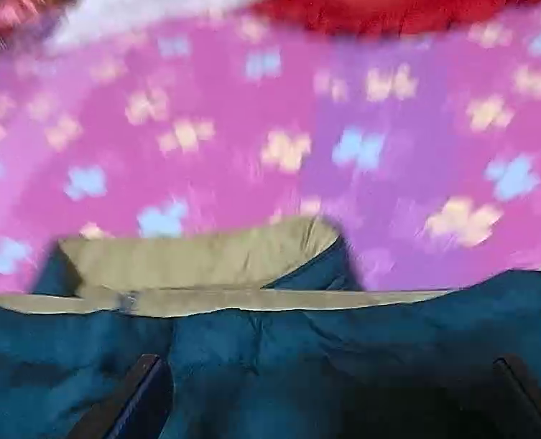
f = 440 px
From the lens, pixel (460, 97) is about three hundred thirty-eight millimetres away.
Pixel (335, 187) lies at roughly two hundred ninety-four millimetres from the camera.
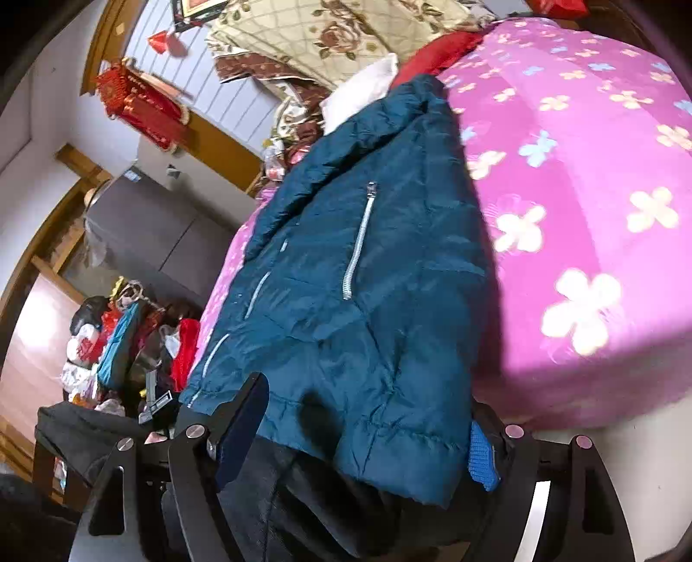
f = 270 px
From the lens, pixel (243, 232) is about one thousand twenty-nine millimetres away.
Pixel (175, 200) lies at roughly one thousand four hundred nine millimetres from the camera.
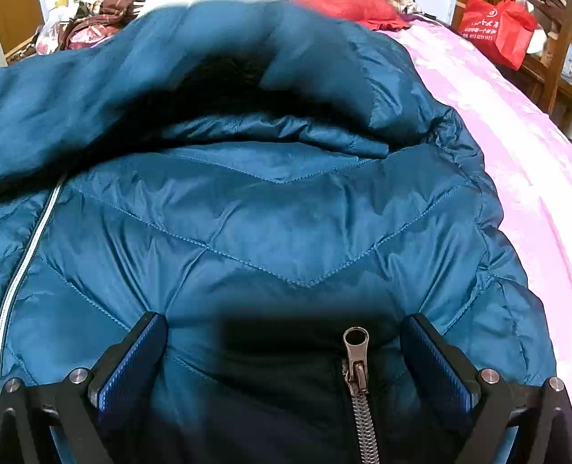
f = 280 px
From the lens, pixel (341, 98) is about one hundred forty millimetres away.
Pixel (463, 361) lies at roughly sixty-six millimetres from the camera.
